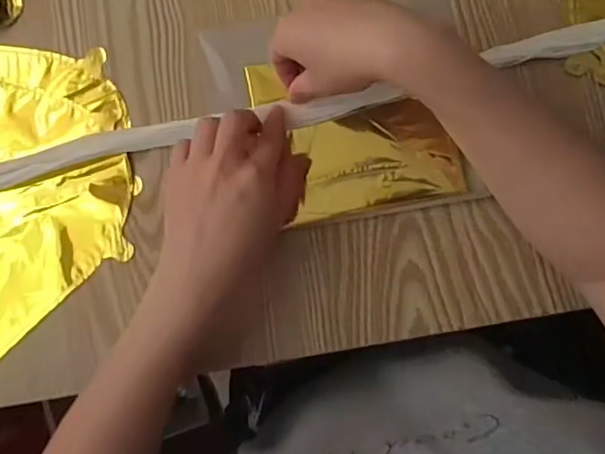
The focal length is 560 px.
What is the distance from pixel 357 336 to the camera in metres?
0.416

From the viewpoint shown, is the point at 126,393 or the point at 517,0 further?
the point at 517,0

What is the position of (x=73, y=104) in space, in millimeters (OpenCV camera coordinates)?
(-179, -97, 430)

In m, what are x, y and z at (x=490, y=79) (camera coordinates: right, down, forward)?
(0.109, -0.087, 0.317)

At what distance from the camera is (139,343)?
1.181 ft

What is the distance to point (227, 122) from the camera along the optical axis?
1.187ft

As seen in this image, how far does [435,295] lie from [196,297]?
16.8 cm

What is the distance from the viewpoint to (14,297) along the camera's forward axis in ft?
1.440

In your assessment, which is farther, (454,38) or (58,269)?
(58,269)

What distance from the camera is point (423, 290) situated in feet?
1.344

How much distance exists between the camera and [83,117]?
430mm

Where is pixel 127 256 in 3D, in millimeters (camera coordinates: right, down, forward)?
(-132, 20, 430)

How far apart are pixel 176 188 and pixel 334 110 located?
0.128 metres

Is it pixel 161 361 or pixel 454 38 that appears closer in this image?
pixel 454 38

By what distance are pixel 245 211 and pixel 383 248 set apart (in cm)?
11.3

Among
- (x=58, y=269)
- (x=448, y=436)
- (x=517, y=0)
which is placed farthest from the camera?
(x=58, y=269)

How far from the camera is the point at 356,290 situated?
1.364ft

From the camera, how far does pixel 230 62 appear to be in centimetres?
42.0

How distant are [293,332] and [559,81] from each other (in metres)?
0.266

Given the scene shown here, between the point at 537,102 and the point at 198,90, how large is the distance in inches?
9.99

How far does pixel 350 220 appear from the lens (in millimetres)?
414

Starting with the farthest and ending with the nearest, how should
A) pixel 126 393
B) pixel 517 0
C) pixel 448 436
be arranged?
pixel 517 0 → pixel 126 393 → pixel 448 436

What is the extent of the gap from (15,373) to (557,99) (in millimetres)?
450
